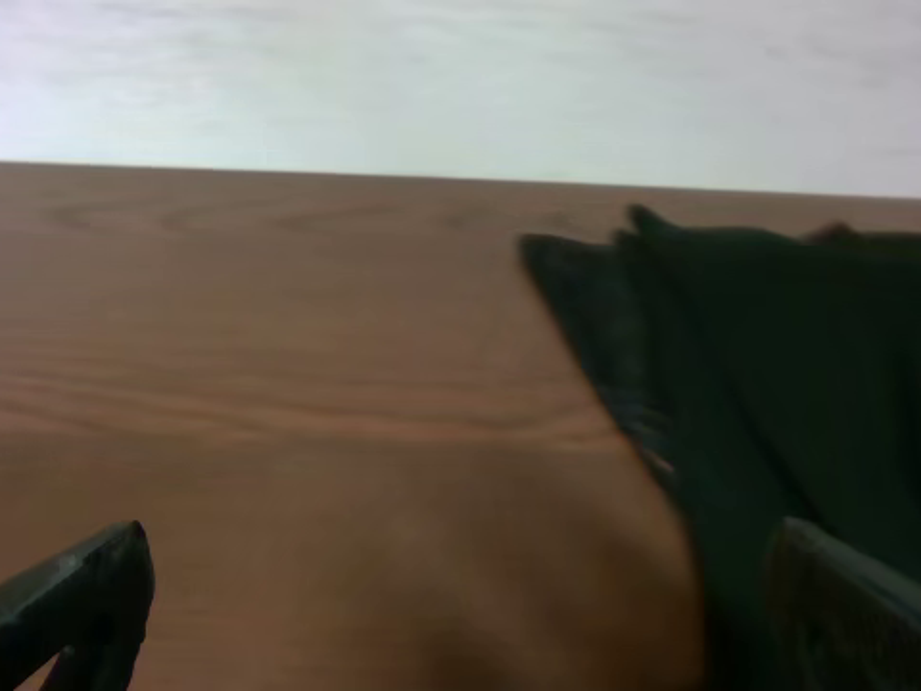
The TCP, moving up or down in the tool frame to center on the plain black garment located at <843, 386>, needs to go 9.7 centimetres down.
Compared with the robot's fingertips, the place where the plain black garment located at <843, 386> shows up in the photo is higher.
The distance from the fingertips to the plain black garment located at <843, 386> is 33.9 centimetres.
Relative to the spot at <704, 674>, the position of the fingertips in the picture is higher.
